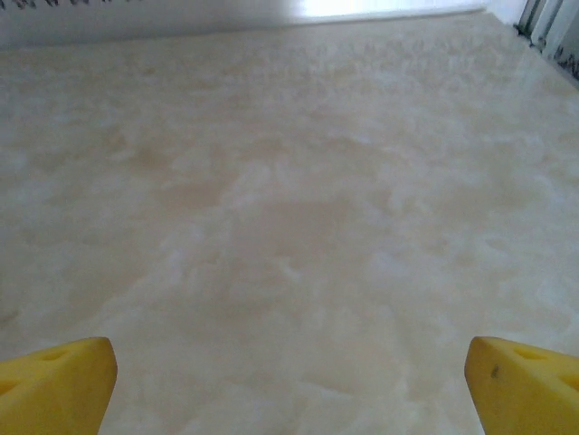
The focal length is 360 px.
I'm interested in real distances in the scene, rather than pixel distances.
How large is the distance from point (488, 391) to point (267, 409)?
3.51 inches

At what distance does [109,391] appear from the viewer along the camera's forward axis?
0.091 meters

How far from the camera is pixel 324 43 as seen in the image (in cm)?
36.6

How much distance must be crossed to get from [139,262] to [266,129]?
137 millimetres

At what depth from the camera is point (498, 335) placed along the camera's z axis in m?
0.158

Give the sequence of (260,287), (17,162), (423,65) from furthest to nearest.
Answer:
(423,65), (17,162), (260,287)

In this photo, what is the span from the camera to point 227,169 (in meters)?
0.244

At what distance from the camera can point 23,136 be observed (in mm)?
287

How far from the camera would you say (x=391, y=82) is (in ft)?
1.010

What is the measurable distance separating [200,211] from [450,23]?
1.158 ft

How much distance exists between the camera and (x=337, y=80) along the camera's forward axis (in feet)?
1.035

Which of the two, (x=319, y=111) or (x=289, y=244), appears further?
(x=319, y=111)

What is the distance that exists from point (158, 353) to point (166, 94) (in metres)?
0.237

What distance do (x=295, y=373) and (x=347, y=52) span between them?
311mm

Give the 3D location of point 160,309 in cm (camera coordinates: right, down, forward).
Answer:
(-6.4, 4.4, 17.7)

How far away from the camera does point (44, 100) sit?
324mm

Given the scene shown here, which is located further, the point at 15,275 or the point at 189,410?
the point at 15,275

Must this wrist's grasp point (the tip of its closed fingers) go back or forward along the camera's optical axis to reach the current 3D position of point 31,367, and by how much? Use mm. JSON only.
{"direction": "back", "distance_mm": 20}

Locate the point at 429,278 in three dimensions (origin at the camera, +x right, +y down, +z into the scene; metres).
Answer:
(0.071, 0.029, 0.179)

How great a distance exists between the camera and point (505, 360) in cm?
7.9

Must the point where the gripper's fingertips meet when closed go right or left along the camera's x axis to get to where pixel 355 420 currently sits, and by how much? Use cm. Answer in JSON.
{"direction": "right", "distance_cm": 2.5}

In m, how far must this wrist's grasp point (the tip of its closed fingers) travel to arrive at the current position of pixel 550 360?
0.058

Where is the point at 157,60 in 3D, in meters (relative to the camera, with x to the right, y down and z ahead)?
(-0.136, -0.166, 0.364)

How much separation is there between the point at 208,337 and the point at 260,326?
24 millimetres

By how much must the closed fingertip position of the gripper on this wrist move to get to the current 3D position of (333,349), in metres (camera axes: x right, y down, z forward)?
(0.019, 0.022, 0.065)

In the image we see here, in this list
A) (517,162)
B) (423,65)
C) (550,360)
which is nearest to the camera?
(550,360)
